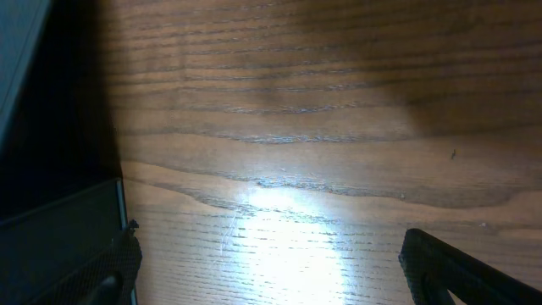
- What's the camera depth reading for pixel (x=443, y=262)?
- 7.4 cm
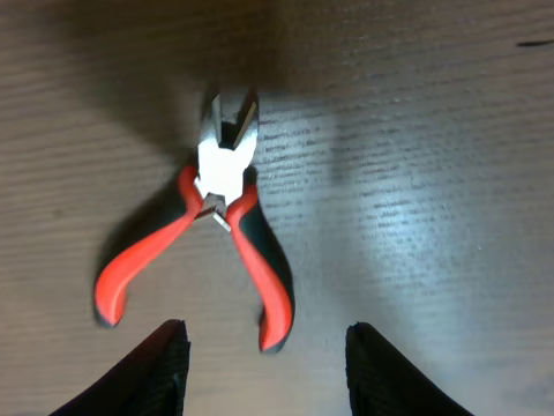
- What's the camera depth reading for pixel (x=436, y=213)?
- 13.1 cm
